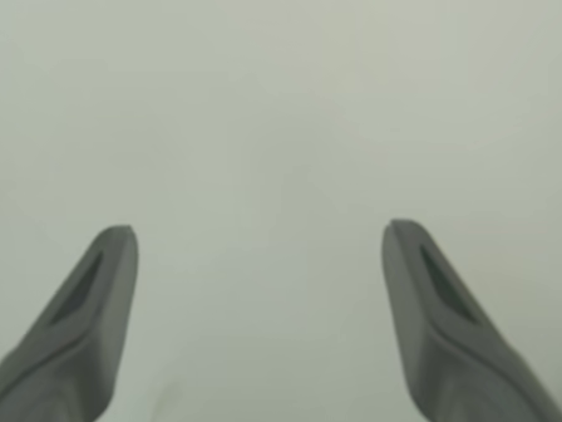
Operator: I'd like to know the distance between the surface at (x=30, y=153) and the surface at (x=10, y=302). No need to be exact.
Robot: about 12 centimeters
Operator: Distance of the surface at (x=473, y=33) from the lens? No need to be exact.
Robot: about 29 centimeters
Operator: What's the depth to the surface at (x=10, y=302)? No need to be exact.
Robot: about 41 centimeters
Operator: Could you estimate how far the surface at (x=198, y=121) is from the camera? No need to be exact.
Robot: about 33 centimeters
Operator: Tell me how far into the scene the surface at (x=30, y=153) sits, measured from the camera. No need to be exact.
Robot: about 35 centimeters
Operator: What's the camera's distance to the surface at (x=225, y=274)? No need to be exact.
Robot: about 37 centimeters
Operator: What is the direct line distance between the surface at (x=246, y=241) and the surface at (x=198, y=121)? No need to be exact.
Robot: about 8 centimeters
